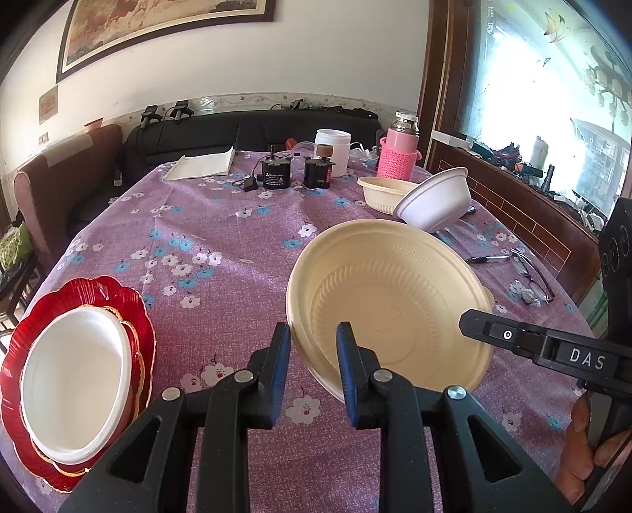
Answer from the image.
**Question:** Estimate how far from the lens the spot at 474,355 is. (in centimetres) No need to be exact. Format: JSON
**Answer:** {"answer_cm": 13}

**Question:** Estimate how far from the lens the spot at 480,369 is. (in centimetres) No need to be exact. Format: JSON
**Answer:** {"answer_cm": 12}

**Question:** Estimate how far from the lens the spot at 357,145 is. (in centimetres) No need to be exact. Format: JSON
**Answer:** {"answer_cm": 148}

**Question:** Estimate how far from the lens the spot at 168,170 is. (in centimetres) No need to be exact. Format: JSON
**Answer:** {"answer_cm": 55}

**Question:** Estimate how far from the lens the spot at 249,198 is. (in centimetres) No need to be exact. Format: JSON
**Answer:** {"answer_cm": 43}

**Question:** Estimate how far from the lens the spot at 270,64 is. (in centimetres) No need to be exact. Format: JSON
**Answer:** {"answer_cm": 123}

